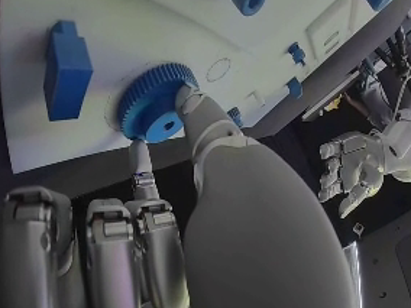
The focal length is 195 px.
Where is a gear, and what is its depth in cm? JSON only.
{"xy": [155, 100], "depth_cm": 11.9}
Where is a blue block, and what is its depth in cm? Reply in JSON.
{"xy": [70, 70], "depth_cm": 4.9}
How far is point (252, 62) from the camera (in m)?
0.164
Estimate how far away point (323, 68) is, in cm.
30.5
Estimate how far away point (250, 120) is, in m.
0.341
